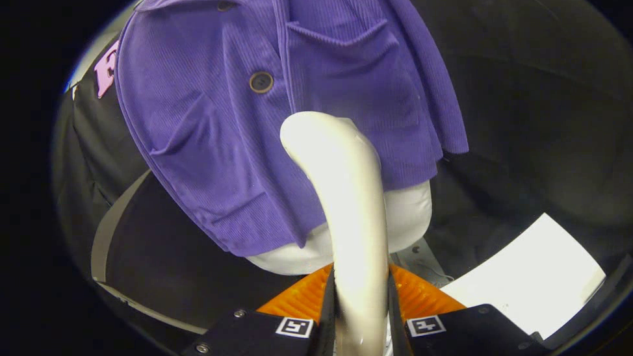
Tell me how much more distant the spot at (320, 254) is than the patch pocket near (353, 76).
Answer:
Just about 0.131 m.
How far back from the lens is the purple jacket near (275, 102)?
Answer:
Looks like 0.190 m.
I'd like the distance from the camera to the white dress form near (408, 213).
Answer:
0.260 m from the camera.
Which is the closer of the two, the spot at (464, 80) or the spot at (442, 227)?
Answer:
the spot at (464, 80)
